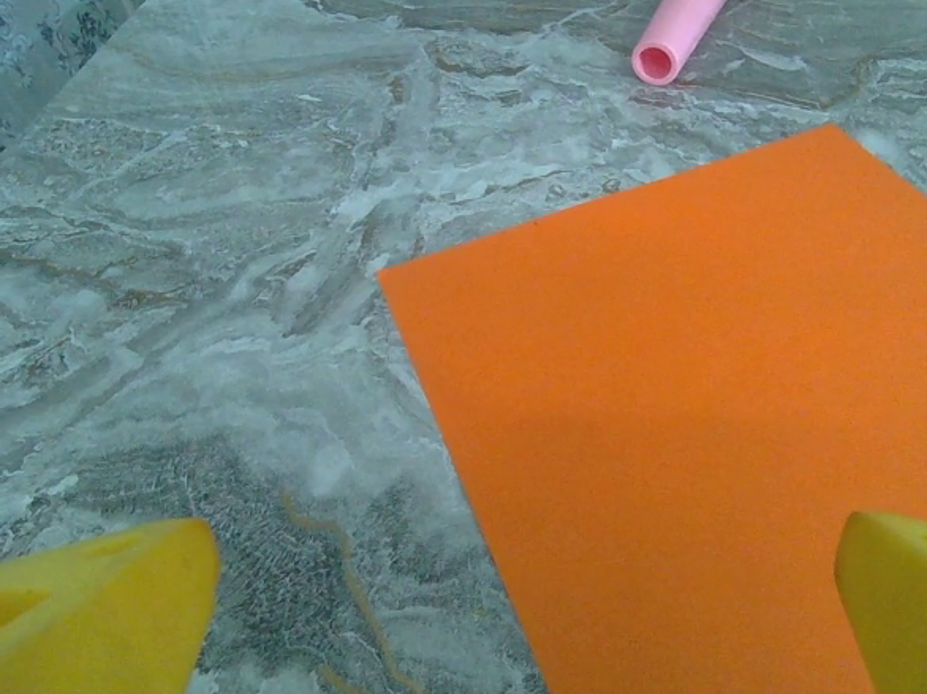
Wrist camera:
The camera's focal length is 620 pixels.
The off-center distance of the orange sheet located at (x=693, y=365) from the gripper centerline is 5.2 cm to the right.
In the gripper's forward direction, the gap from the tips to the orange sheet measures 9.4 cm.
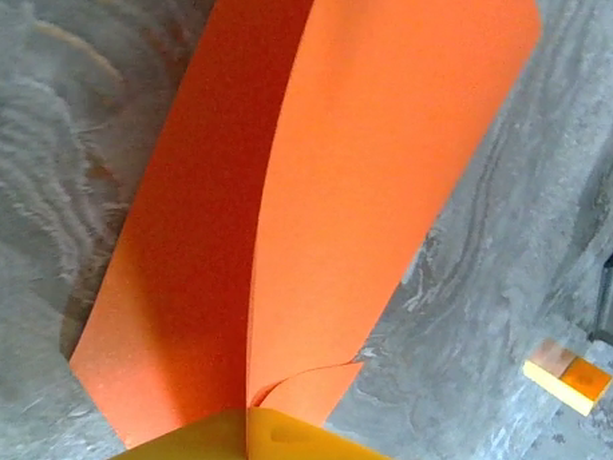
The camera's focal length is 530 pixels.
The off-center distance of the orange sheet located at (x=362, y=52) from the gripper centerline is 2.1 cm to the right.
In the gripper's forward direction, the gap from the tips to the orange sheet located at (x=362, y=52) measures 3.3 cm.
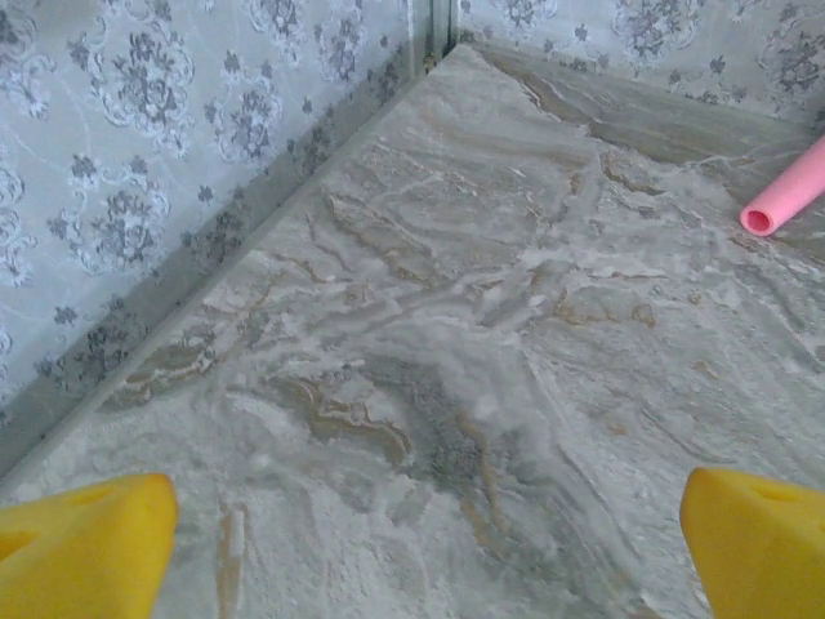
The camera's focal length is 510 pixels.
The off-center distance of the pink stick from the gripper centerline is 23.8 cm to the right.
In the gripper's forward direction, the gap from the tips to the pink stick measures 25.4 cm.
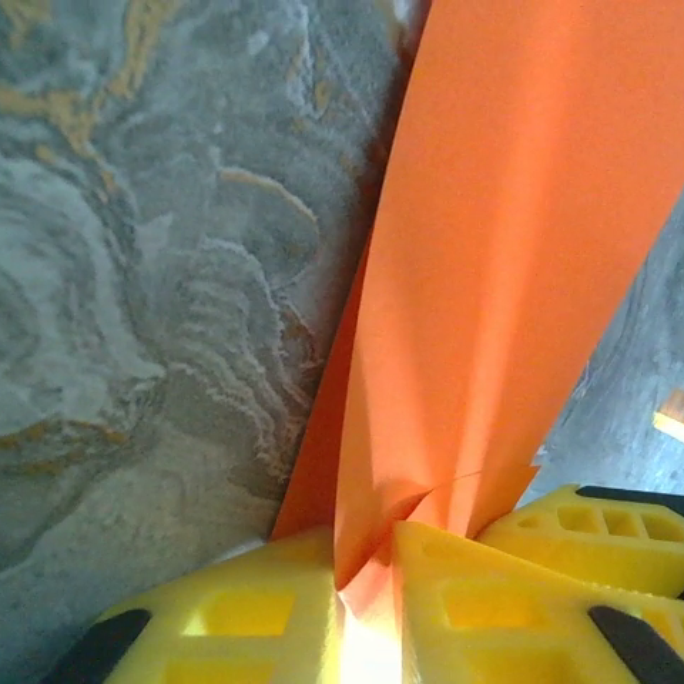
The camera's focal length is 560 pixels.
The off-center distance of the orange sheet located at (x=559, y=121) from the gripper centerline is 3.0 cm to the right.
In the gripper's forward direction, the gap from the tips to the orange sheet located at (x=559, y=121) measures 2.7 cm.
